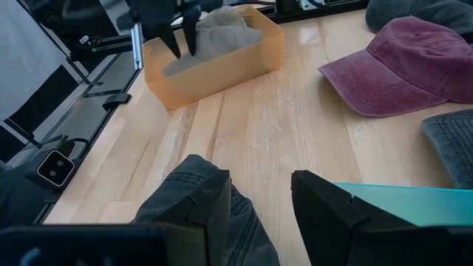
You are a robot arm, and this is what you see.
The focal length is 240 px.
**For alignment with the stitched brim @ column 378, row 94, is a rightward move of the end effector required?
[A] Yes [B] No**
A

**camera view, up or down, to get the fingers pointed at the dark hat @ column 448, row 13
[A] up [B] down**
A

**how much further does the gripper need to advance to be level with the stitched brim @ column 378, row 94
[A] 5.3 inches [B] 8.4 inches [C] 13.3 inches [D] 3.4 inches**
B

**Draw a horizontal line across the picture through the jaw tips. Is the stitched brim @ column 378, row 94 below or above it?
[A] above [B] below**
A

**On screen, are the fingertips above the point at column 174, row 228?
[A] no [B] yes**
B

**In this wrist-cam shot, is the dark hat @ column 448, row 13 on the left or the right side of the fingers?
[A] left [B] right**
B

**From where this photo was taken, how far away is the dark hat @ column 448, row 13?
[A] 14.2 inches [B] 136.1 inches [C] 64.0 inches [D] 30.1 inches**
A

